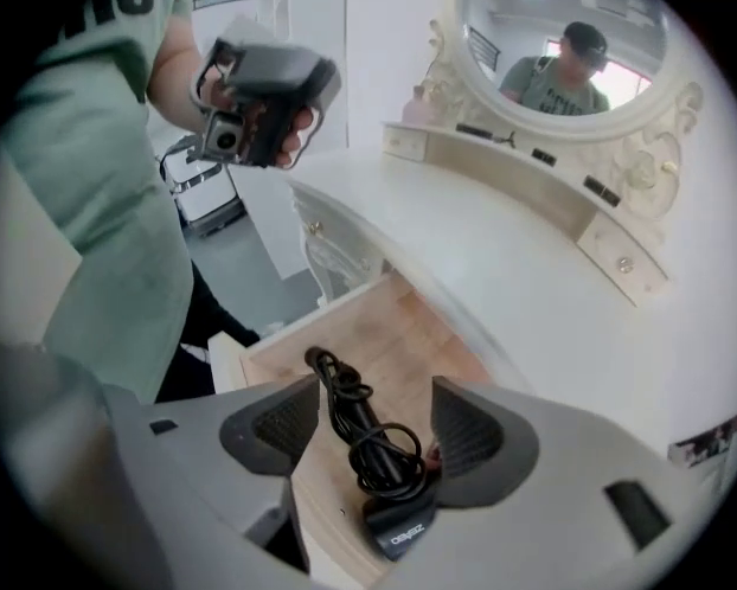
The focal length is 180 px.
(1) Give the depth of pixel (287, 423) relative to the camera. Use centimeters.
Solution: About 6.3cm
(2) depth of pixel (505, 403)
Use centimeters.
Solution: About 4.9cm
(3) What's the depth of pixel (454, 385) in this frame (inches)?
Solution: About 2.8in
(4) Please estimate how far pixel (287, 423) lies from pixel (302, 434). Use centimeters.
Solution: About 2.2cm
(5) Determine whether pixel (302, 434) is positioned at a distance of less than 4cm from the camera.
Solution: No
